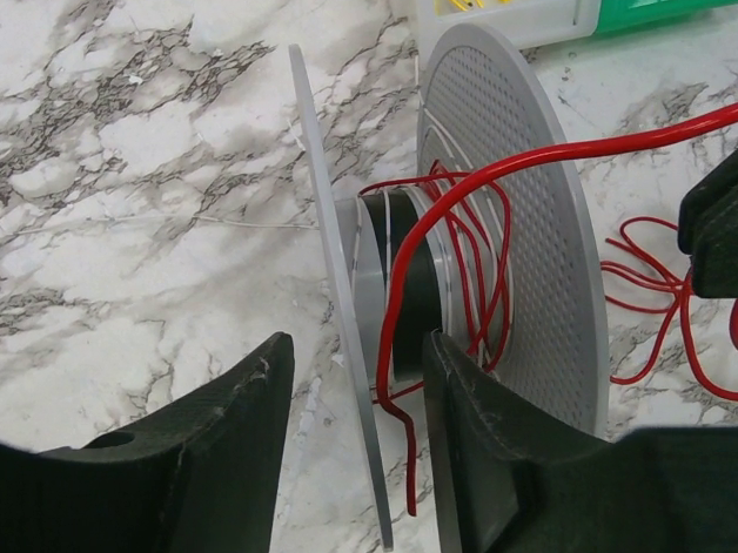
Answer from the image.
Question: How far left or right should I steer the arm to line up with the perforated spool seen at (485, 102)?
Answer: Right 4.1cm.

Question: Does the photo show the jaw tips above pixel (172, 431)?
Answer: Yes.

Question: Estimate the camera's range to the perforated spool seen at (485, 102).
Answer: 16.9cm.

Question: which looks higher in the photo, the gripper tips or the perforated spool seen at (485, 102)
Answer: The perforated spool seen at (485, 102).

